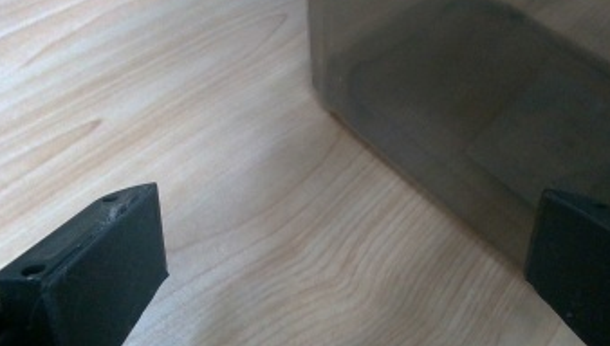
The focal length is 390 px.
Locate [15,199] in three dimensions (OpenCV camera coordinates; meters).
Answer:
(-0.099, 0.009, 0.134)

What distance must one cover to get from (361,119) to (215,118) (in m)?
0.058

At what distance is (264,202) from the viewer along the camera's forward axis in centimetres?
13.9

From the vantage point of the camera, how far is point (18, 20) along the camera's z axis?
0.181 metres

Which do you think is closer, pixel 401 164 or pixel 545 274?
pixel 545 274

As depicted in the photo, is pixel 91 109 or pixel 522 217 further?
pixel 91 109

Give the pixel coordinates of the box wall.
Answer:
(504,109)

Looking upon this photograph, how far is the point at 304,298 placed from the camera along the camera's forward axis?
0.121 metres

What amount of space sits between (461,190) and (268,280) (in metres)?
0.072

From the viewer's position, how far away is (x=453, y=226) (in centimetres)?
13.8

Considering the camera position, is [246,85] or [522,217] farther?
[246,85]

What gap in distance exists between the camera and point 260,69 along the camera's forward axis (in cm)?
17.3

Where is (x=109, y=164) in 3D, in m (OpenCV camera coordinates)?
(-0.071, -0.003, 0.144)

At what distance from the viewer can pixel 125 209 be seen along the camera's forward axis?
7.9 cm

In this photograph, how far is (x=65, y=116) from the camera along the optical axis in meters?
0.154

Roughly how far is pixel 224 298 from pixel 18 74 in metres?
0.130

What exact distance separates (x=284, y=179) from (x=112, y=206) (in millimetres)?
73

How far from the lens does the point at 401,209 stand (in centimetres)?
14.0
